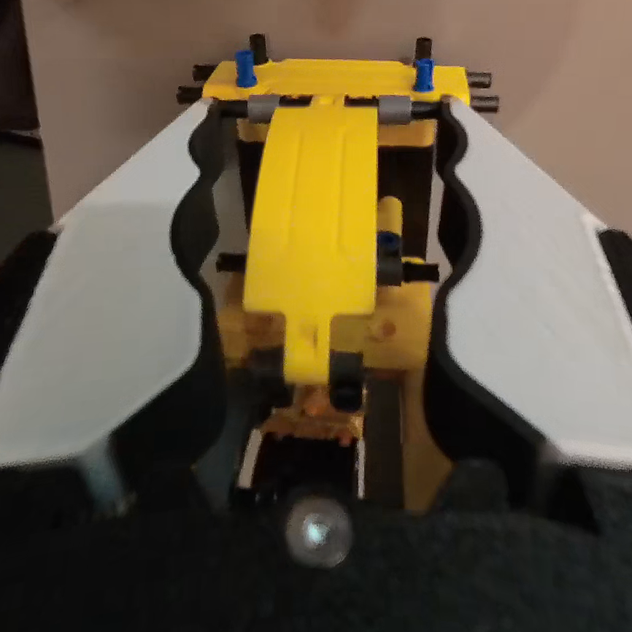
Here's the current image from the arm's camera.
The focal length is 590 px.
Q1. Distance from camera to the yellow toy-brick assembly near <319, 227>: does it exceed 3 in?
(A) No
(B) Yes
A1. (B) Yes

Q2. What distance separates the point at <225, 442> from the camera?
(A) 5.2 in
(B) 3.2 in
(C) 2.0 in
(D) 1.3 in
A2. (A) 5.2 in

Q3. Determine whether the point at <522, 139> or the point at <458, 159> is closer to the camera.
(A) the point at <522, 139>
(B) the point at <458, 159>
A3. (B) the point at <458, 159>

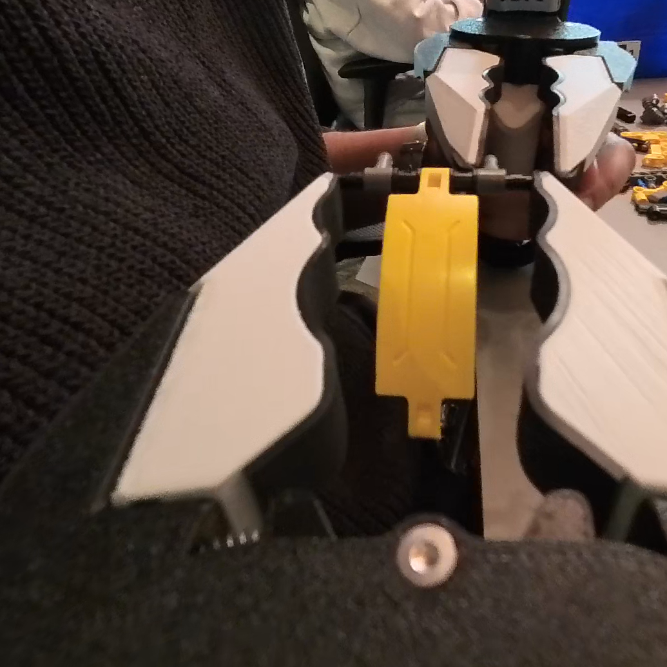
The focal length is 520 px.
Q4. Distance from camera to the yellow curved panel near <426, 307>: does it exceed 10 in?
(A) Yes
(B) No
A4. (B) No

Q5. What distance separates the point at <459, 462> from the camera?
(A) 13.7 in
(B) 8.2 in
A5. (B) 8.2 in

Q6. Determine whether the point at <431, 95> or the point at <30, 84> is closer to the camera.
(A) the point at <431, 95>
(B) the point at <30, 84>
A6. (B) the point at <30, 84>

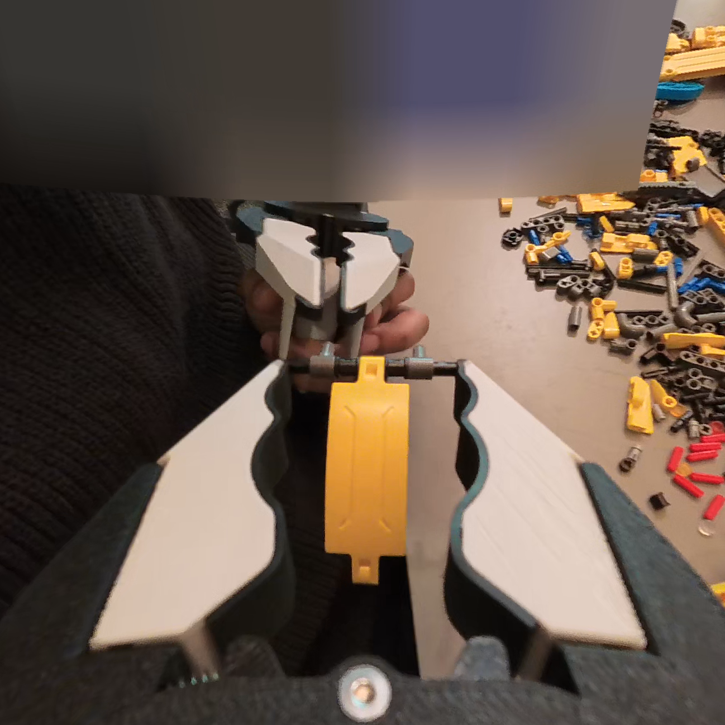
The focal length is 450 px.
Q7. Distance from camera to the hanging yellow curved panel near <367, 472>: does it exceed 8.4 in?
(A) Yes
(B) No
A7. (B) No

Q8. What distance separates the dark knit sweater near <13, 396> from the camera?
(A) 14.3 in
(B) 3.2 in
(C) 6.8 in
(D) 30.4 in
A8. (C) 6.8 in

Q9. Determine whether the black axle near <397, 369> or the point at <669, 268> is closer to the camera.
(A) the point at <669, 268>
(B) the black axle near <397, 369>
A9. (B) the black axle near <397, 369>

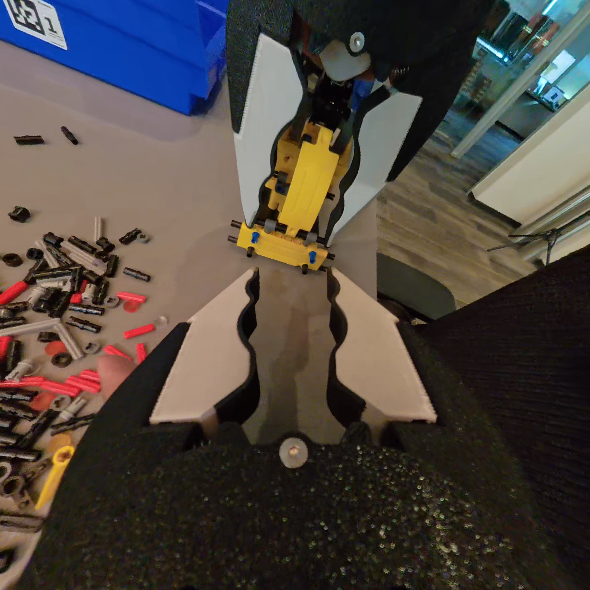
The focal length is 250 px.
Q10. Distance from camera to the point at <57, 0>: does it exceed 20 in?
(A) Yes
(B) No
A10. (B) No

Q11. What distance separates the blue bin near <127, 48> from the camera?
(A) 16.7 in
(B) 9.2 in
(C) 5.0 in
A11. (B) 9.2 in

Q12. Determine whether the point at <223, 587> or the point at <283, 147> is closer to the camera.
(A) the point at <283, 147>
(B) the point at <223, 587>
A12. (B) the point at <223, 587>

